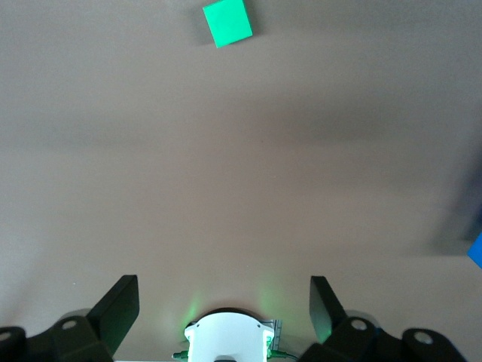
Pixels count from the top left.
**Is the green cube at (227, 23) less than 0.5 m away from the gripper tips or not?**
yes

